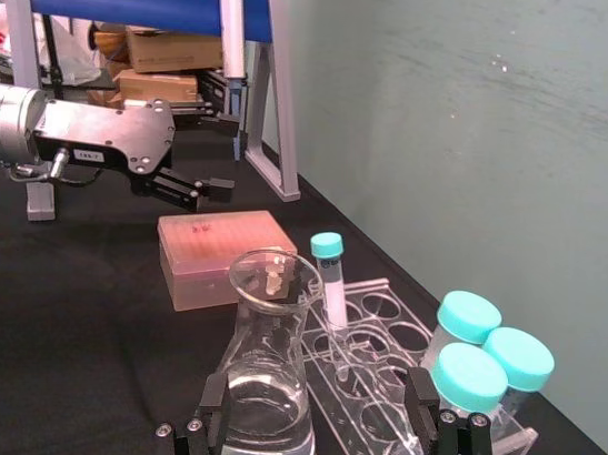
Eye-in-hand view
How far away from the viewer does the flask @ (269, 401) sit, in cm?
about 23.1 cm
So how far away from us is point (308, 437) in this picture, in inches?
about 10.2 in
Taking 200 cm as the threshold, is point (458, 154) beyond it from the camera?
no
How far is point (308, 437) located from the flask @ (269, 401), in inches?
about 1.9 in
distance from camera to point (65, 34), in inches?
about 44.7 in
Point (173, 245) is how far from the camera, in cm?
about 38.8 cm
